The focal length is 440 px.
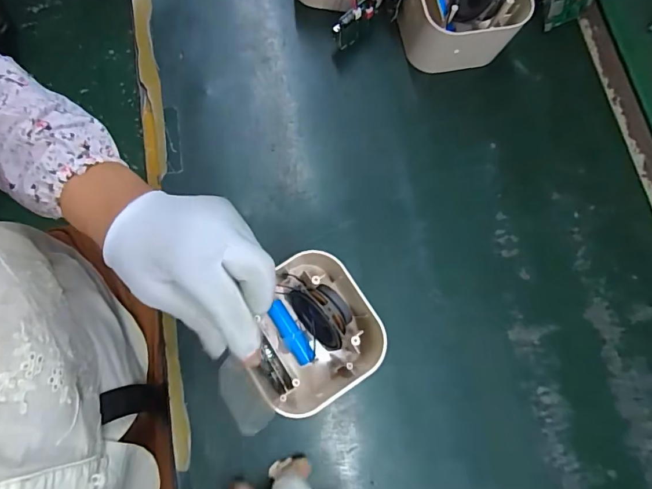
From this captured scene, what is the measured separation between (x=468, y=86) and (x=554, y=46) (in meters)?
0.092

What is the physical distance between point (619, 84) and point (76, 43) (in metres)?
1.201

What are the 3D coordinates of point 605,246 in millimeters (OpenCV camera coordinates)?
(224, -1, 384)

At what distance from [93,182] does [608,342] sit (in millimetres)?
411

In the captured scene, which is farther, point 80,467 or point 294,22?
point 294,22

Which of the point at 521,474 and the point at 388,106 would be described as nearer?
the point at 521,474

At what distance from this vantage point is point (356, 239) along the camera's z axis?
36.7 cm

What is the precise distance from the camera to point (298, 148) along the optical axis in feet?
1.224

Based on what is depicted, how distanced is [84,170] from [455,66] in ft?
1.060

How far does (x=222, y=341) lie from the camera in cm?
26.3

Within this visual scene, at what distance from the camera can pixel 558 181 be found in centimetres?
38.8

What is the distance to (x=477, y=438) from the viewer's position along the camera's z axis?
34.6cm

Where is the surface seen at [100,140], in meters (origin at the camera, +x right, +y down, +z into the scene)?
(-0.179, -0.083, 0.324)

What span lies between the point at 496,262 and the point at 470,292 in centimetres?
3.3

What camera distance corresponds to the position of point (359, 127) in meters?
0.383

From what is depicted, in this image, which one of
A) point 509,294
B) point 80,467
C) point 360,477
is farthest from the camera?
point 509,294

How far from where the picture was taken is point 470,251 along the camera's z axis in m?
0.372

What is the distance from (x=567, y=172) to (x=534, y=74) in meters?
0.093

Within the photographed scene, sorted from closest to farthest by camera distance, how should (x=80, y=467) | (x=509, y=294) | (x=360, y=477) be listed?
(x=80, y=467), (x=360, y=477), (x=509, y=294)

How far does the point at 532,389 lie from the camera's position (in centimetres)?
35.9

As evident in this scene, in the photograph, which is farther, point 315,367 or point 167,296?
point 315,367

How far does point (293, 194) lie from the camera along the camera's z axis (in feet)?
1.197

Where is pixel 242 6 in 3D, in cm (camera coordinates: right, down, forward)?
(-8.0, -22.6, 39.0)
